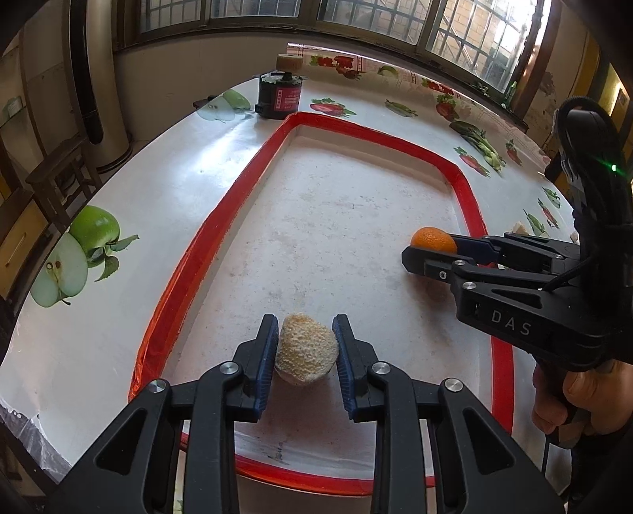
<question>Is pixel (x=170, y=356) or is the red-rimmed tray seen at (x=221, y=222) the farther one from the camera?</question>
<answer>the red-rimmed tray seen at (x=221, y=222)</answer>
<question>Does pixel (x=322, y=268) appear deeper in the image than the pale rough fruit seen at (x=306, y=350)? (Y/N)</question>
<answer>Y</answer>
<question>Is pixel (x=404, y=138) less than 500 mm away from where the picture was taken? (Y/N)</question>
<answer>Y</answer>
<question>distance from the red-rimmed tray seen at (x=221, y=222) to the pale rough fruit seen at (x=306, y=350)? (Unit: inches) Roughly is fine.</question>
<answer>4 in</answer>
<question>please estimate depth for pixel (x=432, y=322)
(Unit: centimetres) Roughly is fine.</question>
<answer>15 cm</answer>
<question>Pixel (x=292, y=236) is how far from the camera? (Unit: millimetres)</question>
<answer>170 mm</answer>
